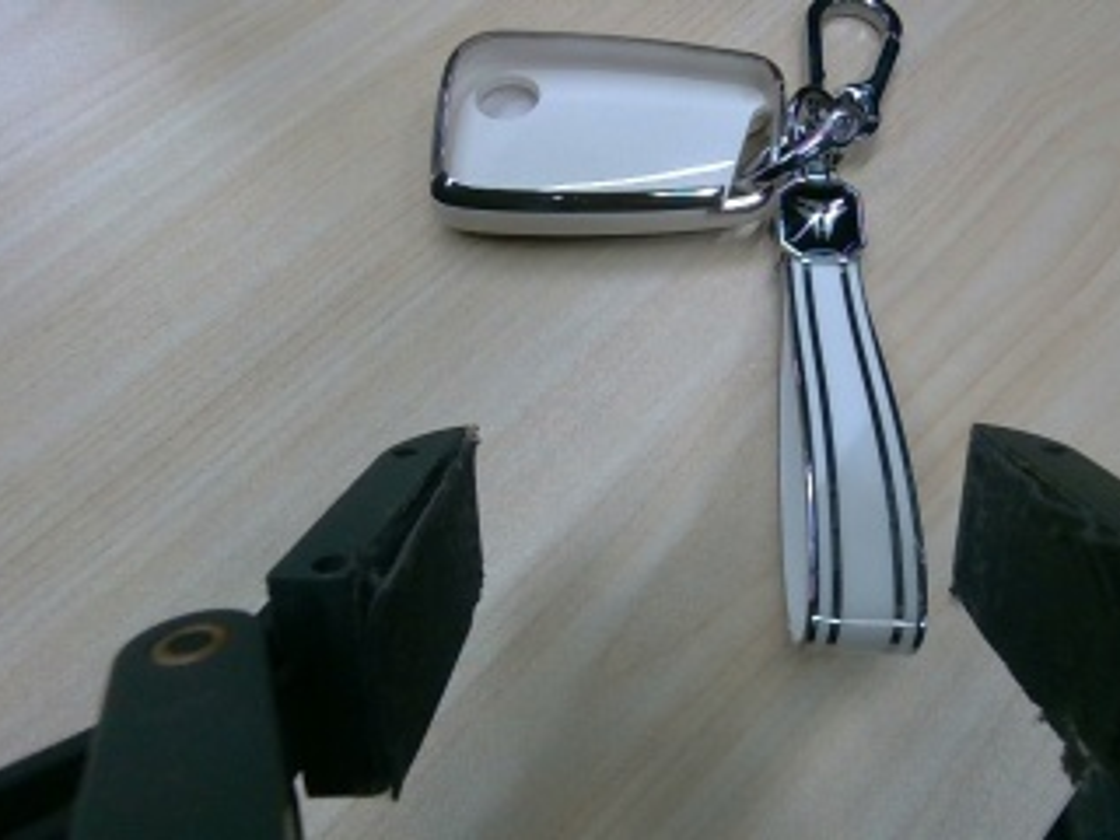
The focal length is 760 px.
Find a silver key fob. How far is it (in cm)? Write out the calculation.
Location: (603, 131)
Opposite edges: (435, 133), (775, 133)
Span in the image = 775 - 435 = 340 px
Real span ≈ 6.5 cm
Depth = focal length * real span / span in the image = 760 * 6.5 / 340 = 14.5 cm
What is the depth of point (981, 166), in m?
0.163
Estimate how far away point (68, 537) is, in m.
0.126
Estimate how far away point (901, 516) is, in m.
0.112
